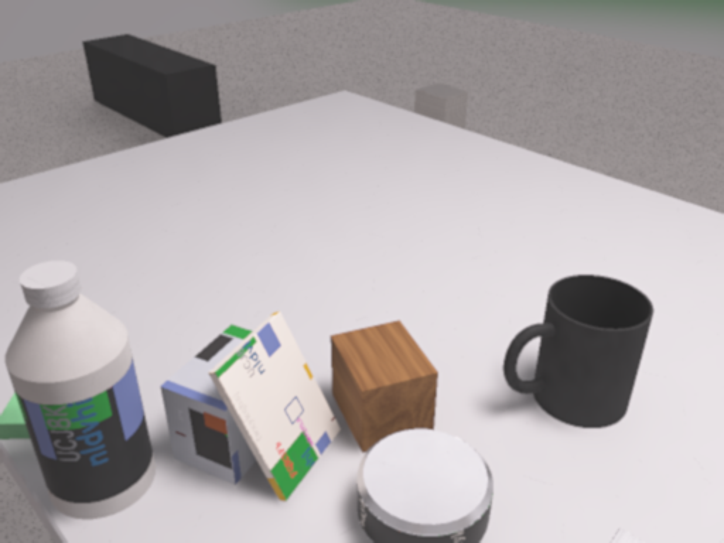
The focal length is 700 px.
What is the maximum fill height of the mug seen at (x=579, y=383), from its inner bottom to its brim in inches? 3.4 in
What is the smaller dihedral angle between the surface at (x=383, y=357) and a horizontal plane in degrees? 0°
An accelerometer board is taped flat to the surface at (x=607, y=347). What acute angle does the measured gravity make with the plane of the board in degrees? 0°
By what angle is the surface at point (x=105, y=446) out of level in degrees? 90°
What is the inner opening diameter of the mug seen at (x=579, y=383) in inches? 2.7 in
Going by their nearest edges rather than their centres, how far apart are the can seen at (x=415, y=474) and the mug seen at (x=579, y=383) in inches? 2.7 in
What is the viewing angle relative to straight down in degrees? 59°
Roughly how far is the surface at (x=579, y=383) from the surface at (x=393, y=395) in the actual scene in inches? 5.3 in
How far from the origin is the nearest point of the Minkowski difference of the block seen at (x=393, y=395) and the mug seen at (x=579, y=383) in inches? 2.1 in
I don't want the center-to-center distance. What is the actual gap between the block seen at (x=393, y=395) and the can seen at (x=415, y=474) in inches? 0.7 in
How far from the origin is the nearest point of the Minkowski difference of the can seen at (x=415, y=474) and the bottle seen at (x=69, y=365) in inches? 5.5 in
